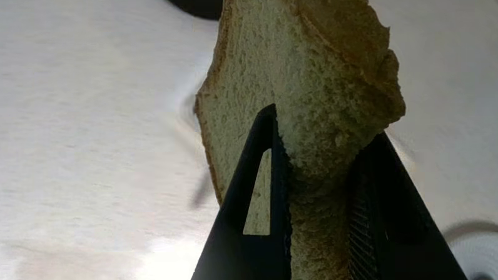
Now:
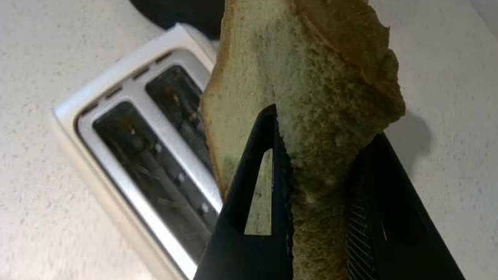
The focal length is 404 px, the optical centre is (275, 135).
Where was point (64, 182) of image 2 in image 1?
[119, 106]
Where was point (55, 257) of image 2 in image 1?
[131, 165]
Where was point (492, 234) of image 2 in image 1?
[475, 60]
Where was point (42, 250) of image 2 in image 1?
[120, 162]
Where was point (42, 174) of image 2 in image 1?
[100, 105]
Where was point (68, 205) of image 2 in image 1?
[128, 123]
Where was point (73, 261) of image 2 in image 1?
[145, 164]
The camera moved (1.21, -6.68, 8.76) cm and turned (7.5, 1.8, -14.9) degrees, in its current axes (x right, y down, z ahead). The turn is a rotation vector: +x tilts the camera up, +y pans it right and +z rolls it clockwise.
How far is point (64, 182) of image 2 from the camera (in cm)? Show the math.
Match in image 1: (119, 106)
Lens distortion: small
Corrected for the turn = (119, 106) rotated by (-7.5, -1.8, 14.9) degrees = (112, 117)
Shift in y = 117 - 182 = -65 px
Pixels from centre = 117 - 135 = -18 px
Depth = (focal length × move down - pixels from centre × move ahead) / shift = (404 × (-6.68) - (-18) × 8.76) / (-65) = (-2698.72 - (-157.68)) / (-65) = -2541.04 / (-65) = 39.1 cm
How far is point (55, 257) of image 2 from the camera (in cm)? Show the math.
Match in image 1: (131, 165)
Lens distortion: small
Corrected for the turn = (131, 165) rotated by (-7.5, -1.8, 14.9) degrees = (105, 178)
Shift in y = 178 - 257 = -79 px
Pixels from centre = 178 - 135 = 43 px
Depth = (focal length × move down - pixels from centre × move ahead) / shift = (404 × (-6.68) - 43 × 8.76) / (-79) = (-2698.72 - 376.68) / (-79) = -3075.4 / (-79) = 38.9 cm
